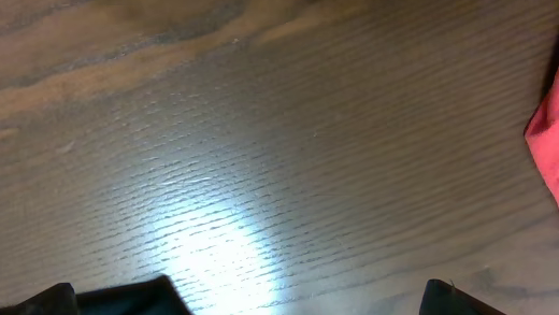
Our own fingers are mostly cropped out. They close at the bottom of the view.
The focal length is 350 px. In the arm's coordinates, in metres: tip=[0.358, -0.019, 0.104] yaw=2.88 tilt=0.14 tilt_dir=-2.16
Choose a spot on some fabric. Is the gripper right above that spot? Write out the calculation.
Fabric: at (558, 134)
Spot straight below the gripper: (238, 183)
Gap right in the picture ≈ 0.181 m
Gap up in the picture ≈ 0.031 m
Picture right, in the arm's axes = (cos(yaw), sin(yaw)) = (cos(2.88), sin(2.88)) = (-0.966, 0.259)
Picture up, in the arm's axes = (-sin(yaw), cos(yaw)) = (-0.259, -0.966)
Move = gap right × picture right + gap up × picture up = 0.181 × (-0.966, 0.259) + 0.031 × (-0.259, -0.966) = (-0.183, 0.017) m
Goal = tip + move = (0.358, -0.019) + (-0.183, 0.017) = (0.175, -0.002) m
Distance to move = √((-0.183)² + 0.017²) = 0.184 m
Lined up (within 0.02 m)? 0.184 ≥ 0.02, so no
